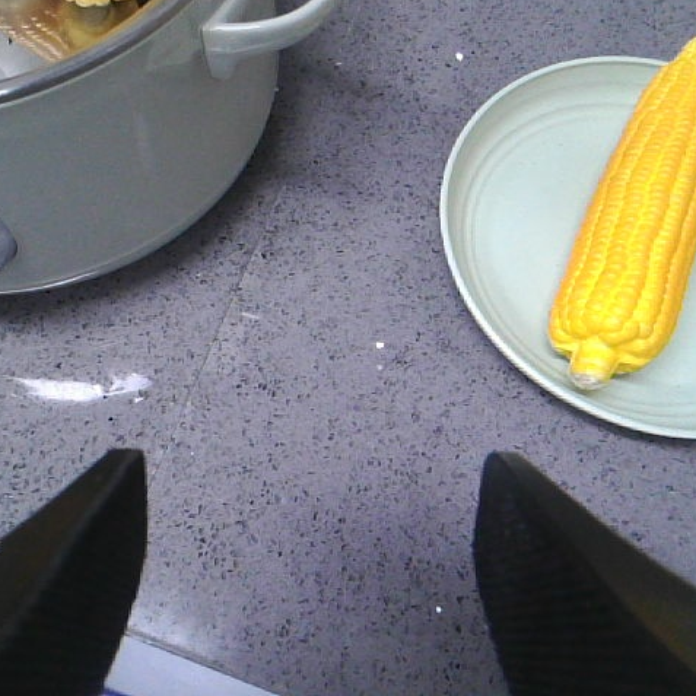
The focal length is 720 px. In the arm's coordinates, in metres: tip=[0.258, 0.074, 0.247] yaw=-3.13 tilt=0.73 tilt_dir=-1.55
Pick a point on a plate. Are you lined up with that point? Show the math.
Plate: at (527, 162)
Going straight down, the gripper lands at: (310, 562)
Offset right in the image ≈ 0.105 m
Offset up in the image ≈ 0.194 m
Image right, in the arm's axes = (cos(yaw), sin(yaw)) = (cos(-3.13), sin(-3.13)) = (-1.000, -0.012)
Image up, in the arm's axes = (-sin(yaw), cos(yaw)) = (0.012, -1.000)
Move = offset right × image right + offset up × image up = 0.105 × (-1.000, -0.012) + 0.194 × (0.012, -1.000) = (-0.103, -0.195) m
Goal = tip + move = (0.258, 0.074) + (-0.103, -0.195) = (0.155, -0.121) m
Length of the move = √((-0.103)² + (-0.195)²) = 0.221 m
Lined up (within 0.02 m)? 0.221 ≥ 0.02, so no
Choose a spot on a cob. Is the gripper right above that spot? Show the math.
Cob: at (620, 294)
Going straight down, the gripper lands at: (310, 562)
Offset right in the image ≈ 0.122 m
Offset up in the image ≈ 0.103 m
Image right, in the arm's axes = (cos(yaw), sin(yaw)) = (cos(-3.13), sin(-3.13)) = (-1.000, -0.012)
Image up, in the arm's axes = (-sin(yaw), cos(yaw)) = (0.012, -1.000)
Move = offset right × image right + offset up × image up = 0.122 × (-1.000, -0.012) + 0.103 × (0.012, -1.000) = (-0.121, -0.104) m
Goal = tip + move = (0.258, 0.074) + (-0.121, -0.104) = (0.137, -0.030) m
Length of the move = √((-0.121)² + (-0.104)²) = 0.160 m
Lined up (within 0.02 m)? 0.160 ≥ 0.02, so no
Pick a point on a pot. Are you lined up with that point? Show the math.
Pot: at (15, 171)
Going straight down, the gripper lands at: (310, 562)
Offset right in the image ≈ -0.101 m
Offset up in the image ≈ 0.117 m
Image right, in the arm's axes = (cos(yaw), sin(yaw)) = (cos(-3.13), sin(-3.13)) = (-1.000, -0.012)
Image up, in the arm's axes = (-sin(yaw), cos(yaw)) = (0.012, -1.000)
Move = offset right × image right + offset up × image up = -0.101 × (-1.000, -0.012) + 0.117 × (0.012, -1.000) = (0.102, -0.116) m
Goal = tip + move = (0.258, 0.074) + (0.102, -0.116) = (0.360, -0.042) m
Length of the move = √(0.102² + (-0.116)²) = 0.154 m
Lined up (within 0.02 m)? 0.154 ≥ 0.02, so no
